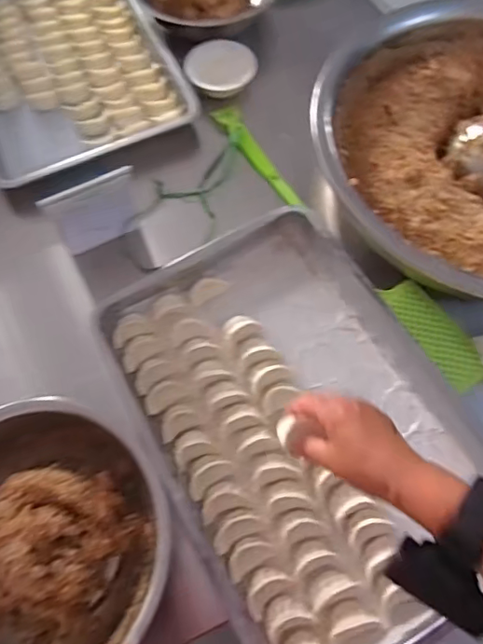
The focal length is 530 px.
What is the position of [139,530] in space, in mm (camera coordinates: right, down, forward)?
(-117, 231, 614)

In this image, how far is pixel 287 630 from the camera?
599 mm

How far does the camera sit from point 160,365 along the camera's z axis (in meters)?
0.685

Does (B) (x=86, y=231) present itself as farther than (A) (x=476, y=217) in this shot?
Yes

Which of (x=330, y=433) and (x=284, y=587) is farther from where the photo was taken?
(x=284, y=587)

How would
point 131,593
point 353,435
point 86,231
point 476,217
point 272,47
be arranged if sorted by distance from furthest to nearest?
point 272,47 → point 86,231 → point 476,217 → point 131,593 → point 353,435

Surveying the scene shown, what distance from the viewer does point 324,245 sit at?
0.727 metres

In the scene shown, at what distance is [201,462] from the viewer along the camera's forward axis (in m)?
0.653

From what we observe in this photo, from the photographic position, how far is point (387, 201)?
0.673 meters

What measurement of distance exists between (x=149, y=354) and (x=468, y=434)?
394 millimetres

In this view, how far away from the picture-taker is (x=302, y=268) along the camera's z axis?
76.2 cm

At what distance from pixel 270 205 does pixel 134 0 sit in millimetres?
470

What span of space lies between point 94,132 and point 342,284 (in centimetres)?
46.2

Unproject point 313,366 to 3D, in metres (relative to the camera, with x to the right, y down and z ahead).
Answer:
(0.093, 0.056, 0.724)

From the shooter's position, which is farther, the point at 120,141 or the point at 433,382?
the point at 120,141

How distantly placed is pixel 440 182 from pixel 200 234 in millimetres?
328

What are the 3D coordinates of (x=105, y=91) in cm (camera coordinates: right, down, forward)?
(-23.1, -39.3, 84.2)

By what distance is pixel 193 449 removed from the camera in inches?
25.83

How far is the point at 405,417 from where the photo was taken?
697 millimetres

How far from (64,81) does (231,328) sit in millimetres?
538

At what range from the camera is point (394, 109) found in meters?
0.732

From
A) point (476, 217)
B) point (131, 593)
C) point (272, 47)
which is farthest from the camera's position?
point (272, 47)

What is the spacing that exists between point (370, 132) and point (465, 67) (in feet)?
0.666
